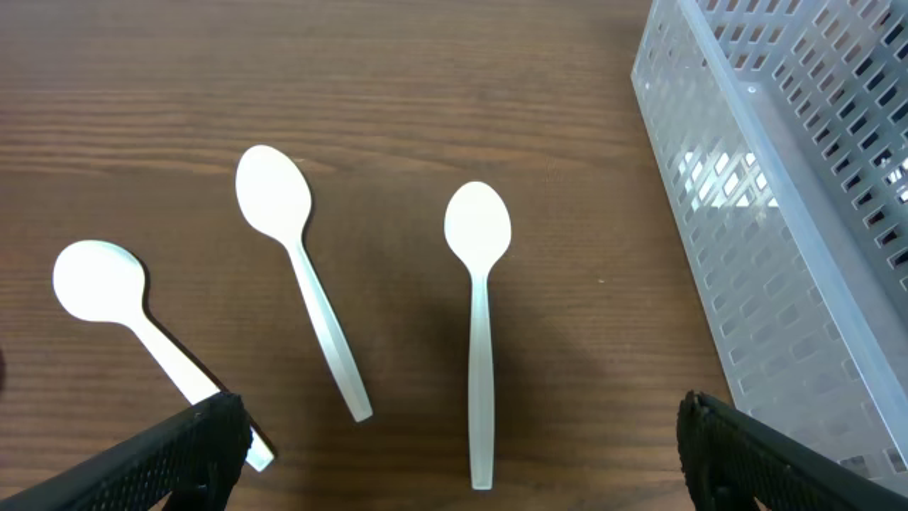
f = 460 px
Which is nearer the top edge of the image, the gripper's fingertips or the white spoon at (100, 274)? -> The white spoon at (100, 274) is nearer the top of the image than the gripper's fingertips.
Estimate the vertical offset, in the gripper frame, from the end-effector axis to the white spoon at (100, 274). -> The gripper should go 0.039 m down.
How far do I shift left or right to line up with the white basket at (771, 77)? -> My estimate is 0.232 m right.
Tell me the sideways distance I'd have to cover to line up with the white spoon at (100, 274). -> Around 0.183 m left.
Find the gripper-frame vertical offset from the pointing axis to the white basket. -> Offset is 0.043 m up.
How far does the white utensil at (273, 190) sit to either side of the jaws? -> 0.104 m left, more or less.
